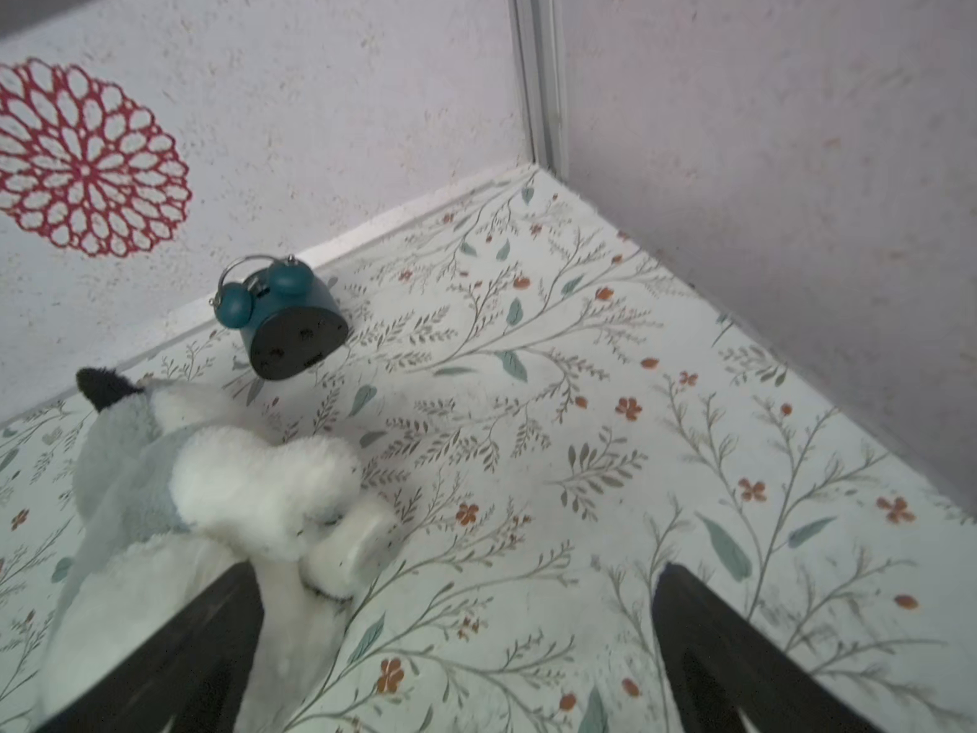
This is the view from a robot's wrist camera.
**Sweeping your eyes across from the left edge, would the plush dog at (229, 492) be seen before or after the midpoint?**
before

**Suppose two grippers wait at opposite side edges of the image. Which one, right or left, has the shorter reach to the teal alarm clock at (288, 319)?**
left

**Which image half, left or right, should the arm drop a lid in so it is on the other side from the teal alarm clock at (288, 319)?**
right

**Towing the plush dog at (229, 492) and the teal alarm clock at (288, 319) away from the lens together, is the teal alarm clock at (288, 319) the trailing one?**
no

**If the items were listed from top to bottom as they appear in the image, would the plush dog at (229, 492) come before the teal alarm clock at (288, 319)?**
no

